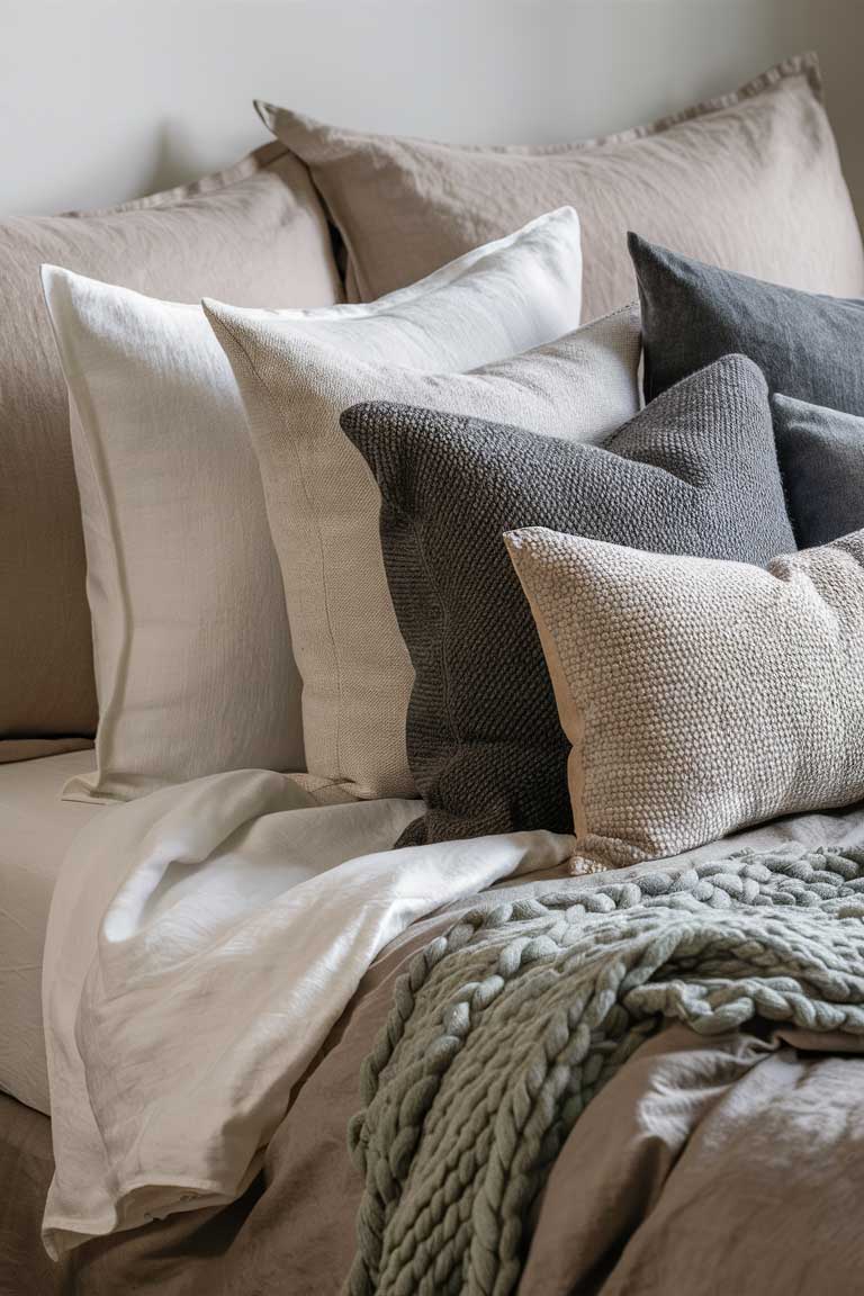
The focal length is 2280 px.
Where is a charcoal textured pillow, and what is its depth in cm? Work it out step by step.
Location: (478, 586)
Edges: (401, 843), (730, 357)
Size in pixels = √((730 - 401)² + (843 - 357)²) = 587 px
True size ≈ 51.0 cm
Depth = focal length · true size / size in pixels = 2280 · 51.0 / 587 = 198.1 cm
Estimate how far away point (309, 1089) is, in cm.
171.5
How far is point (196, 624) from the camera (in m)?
2.22
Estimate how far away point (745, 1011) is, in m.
1.51
